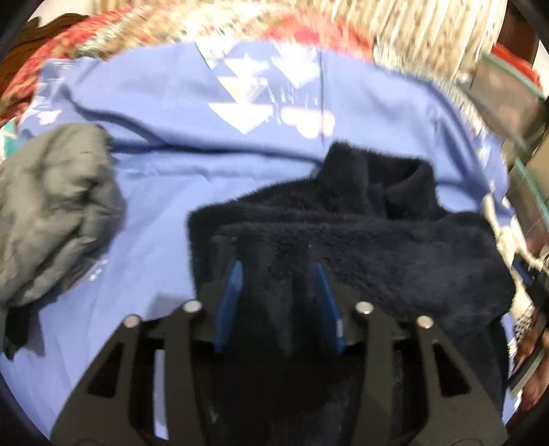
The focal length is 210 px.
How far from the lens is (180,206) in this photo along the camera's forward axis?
224mm

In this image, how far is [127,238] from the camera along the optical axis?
0.616 ft

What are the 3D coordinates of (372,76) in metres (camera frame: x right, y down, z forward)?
(0.174, -0.259, 0.293)

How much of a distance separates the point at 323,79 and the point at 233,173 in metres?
0.215

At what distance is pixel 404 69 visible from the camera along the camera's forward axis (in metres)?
0.352

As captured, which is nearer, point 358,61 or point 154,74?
point 154,74

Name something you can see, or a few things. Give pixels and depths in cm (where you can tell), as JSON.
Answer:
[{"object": "blue printed bedsheet", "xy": [165, 192], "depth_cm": 23.1}, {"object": "dark navy fleece garment", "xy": [377, 247]}, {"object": "glass-topped table", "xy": [508, 93]}, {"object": "crumpled grey garment", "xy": [55, 206]}]

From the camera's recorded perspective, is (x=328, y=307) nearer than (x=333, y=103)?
Yes

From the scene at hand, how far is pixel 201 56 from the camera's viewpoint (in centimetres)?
25.7

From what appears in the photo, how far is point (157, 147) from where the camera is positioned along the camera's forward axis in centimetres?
26.1

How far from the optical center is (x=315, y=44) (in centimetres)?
30.6

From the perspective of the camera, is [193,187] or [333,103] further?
[333,103]

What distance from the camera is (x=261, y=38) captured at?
0.277 meters

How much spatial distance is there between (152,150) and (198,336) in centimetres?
28.8

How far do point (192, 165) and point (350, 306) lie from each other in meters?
0.250

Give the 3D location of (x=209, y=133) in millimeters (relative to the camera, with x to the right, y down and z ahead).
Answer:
(-91, -114, 259)

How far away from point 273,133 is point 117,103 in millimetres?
267

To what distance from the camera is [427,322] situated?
58mm
